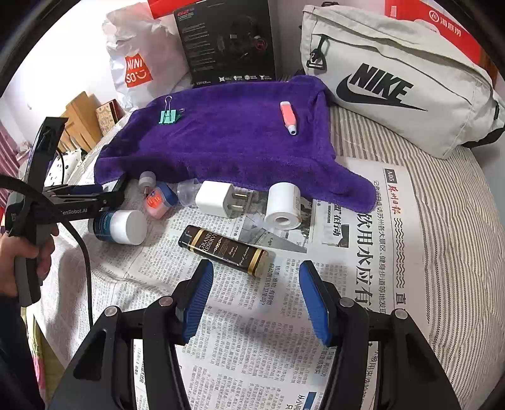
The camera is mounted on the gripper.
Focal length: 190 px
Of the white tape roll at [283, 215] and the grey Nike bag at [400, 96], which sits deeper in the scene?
the grey Nike bag
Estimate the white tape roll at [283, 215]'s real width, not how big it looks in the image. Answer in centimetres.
2.7 centimetres
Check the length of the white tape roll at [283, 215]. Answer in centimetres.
4.1 centimetres
